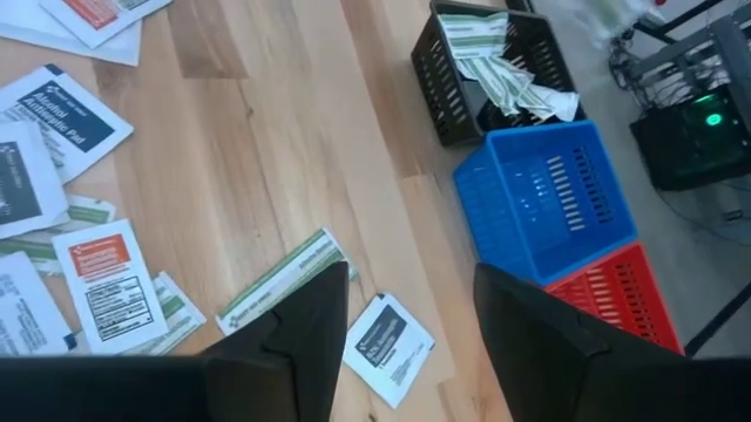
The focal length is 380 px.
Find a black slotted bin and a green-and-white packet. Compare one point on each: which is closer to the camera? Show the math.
Black slotted bin: at (465, 118), depth ≈ 27.9 cm
Green-and-white packet: at (317, 253), depth ≈ 24.2 cm
Comparison: 24.2 < 27.9
Answer: green-and-white packet
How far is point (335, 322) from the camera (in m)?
0.086
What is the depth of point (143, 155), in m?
0.206
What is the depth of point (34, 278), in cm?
17.0
